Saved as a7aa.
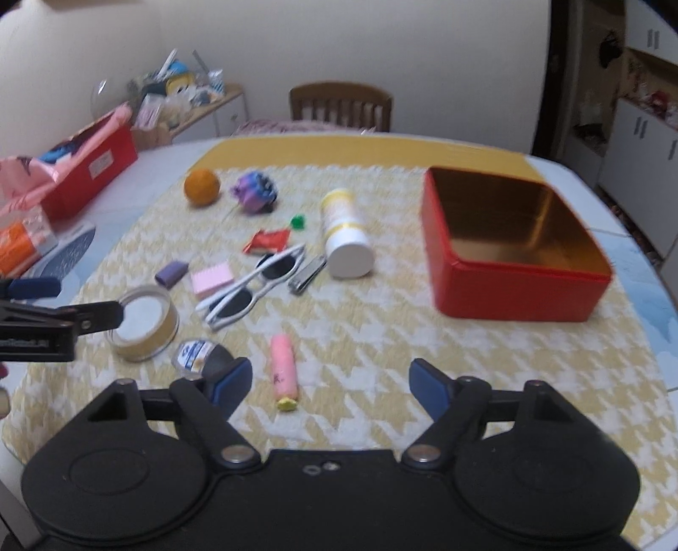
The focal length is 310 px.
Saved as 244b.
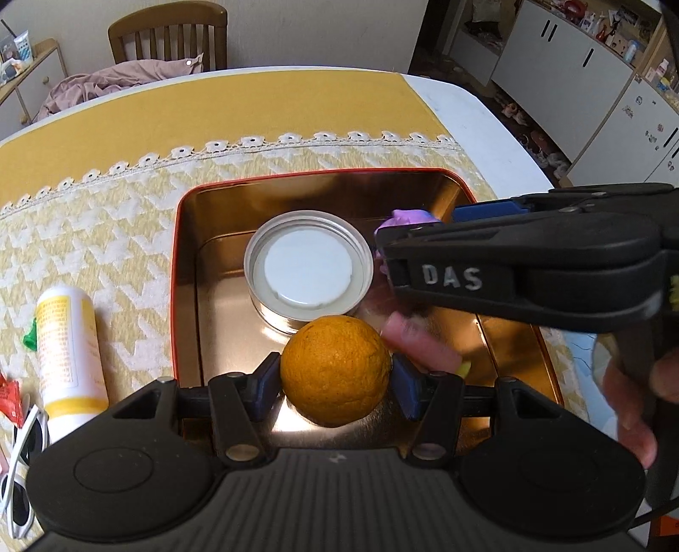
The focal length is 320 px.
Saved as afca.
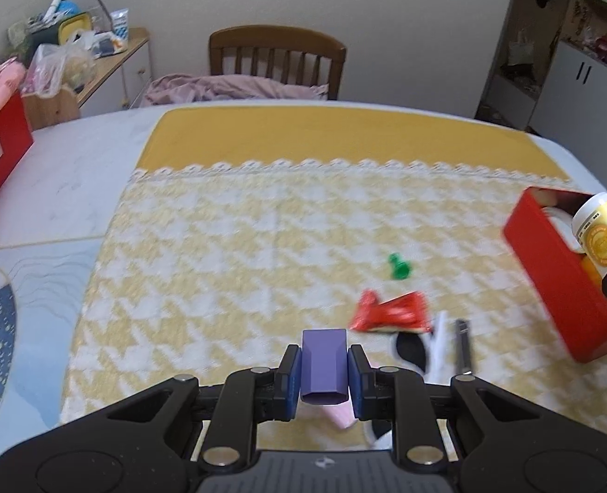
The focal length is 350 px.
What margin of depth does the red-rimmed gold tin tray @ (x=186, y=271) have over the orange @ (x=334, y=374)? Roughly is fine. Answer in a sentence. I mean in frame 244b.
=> Behind the orange @ (x=334, y=374), at a greater camera distance, sits the red-rimmed gold tin tray @ (x=186, y=271), by 0.04 meters.
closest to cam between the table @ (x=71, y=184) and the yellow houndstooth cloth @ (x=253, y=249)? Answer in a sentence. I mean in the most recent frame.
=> Looking at the table @ (x=71, y=184) and the yellow houndstooth cloth @ (x=253, y=249), what sits nearer the lens is the yellow houndstooth cloth.
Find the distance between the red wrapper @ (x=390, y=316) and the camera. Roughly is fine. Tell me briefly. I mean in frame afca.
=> The depth of the red wrapper @ (x=390, y=316) is 0.25 meters.
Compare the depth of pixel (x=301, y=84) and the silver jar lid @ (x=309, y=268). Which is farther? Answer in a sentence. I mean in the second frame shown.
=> Comparing pixel (x=301, y=84) with the silver jar lid @ (x=309, y=268), the object at greater depth is pixel (x=301, y=84).
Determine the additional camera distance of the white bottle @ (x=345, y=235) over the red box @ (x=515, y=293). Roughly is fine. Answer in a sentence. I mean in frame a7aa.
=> The depth of the white bottle @ (x=345, y=235) exceeds that of the red box @ (x=515, y=293) by 0.05 meters.
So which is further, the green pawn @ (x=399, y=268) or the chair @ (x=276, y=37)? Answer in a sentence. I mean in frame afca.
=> Of the two, the green pawn @ (x=399, y=268) and the chair @ (x=276, y=37), the farther is the chair.
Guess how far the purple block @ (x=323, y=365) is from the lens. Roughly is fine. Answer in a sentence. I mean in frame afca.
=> In camera coordinates, the purple block @ (x=323, y=365) has a depth of 0.15 meters.
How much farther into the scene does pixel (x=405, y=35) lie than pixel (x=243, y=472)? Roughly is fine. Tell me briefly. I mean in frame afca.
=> Relative to pixel (x=243, y=472), pixel (x=405, y=35) is further back by 1.00 meters.
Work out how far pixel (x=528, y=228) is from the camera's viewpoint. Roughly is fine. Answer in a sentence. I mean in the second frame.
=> Relative to the camera, pixel (x=528, y=228) sits at a depth of 0.07 meters.
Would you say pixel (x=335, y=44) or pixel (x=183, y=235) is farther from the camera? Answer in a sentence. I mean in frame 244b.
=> Seen from the camera, of pixel (x=335, y=44) and pixel (x=183, y=235) the further one is pixel (x=335, y=44).
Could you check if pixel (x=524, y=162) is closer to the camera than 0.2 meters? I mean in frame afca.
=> No
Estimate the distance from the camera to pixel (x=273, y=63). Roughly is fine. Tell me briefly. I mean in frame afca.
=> The camera sees pixel (x=273, y=63) at a depth of 1.04 meters.
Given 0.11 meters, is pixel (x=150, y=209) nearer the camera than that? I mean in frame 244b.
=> No
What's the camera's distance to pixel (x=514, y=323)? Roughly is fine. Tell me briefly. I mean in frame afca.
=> The depth at pixel (x=514, y=323) is 0.27 meters.
